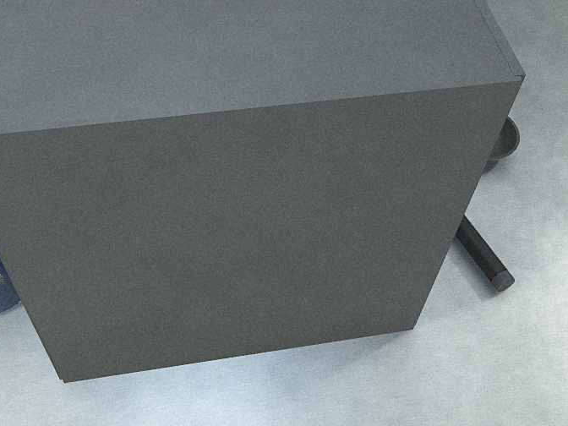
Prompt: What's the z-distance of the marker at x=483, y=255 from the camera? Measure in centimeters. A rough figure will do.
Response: 66 centimetres.

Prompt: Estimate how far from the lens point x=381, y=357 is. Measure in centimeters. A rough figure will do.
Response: 61 centimetres.

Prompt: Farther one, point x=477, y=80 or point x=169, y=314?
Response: Point x=169, y=314.

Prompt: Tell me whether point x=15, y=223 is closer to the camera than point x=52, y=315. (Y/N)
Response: Y.

